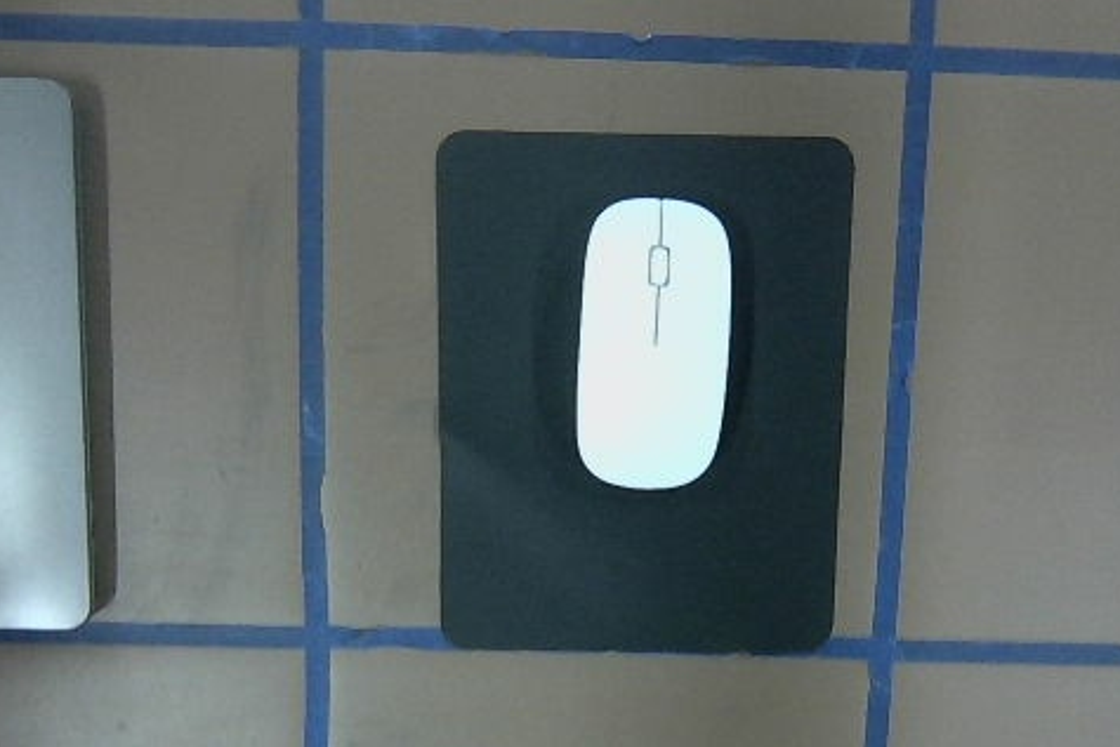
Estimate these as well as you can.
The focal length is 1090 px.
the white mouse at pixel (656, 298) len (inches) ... 4.5
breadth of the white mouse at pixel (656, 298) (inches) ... 2.2
